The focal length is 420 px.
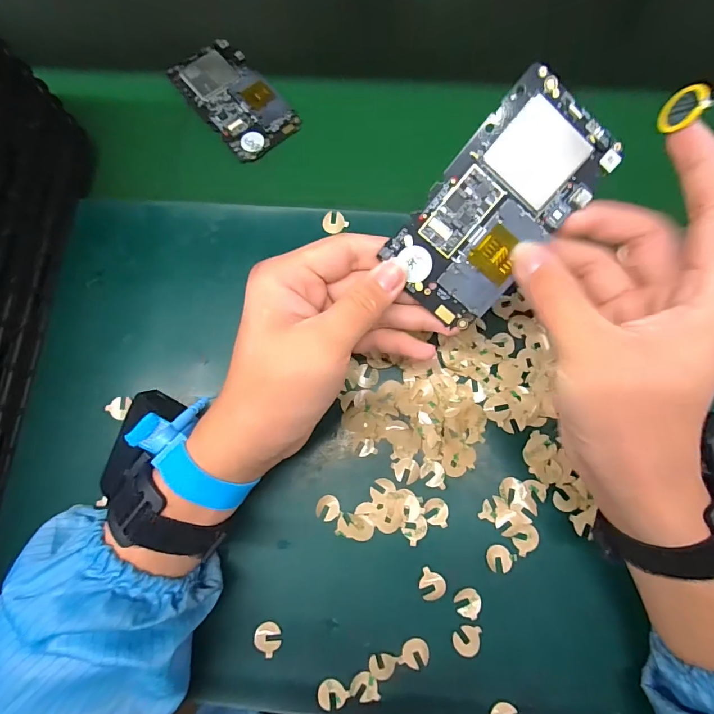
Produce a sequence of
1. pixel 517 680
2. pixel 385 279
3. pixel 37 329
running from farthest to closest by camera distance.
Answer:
1. pixel 37 329
2. pixel 517 680
3. pixel 385 279

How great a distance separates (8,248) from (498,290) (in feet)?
1.086

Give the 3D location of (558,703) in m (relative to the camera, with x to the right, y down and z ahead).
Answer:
(0.126, 0.217, 0.261)

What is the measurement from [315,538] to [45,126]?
1.186 ft

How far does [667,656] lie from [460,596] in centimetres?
11.3

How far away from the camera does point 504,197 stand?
221 mm

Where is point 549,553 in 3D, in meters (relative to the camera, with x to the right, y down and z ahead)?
(0.130, 0.132, 0.280)

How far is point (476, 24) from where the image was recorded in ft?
1.947

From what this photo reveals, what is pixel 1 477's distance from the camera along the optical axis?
11.87 inches

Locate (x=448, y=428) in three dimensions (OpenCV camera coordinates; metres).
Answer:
(0.066, 0.051, 0.297)

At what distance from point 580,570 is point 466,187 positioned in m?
0.253

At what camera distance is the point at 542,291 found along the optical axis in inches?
8.12

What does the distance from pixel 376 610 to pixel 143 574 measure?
0.150m

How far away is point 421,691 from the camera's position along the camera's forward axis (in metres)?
0.267

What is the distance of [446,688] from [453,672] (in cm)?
1.1

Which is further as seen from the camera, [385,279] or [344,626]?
[344,626]

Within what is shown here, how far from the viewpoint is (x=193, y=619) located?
0.238 metres

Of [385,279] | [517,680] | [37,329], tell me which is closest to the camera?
[385,279]

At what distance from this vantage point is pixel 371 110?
2.205ft

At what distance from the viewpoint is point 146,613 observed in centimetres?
21.6

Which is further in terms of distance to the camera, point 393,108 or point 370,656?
point 393,108

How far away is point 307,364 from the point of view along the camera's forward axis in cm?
20.8

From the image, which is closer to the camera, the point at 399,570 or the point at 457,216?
the point at 457,216
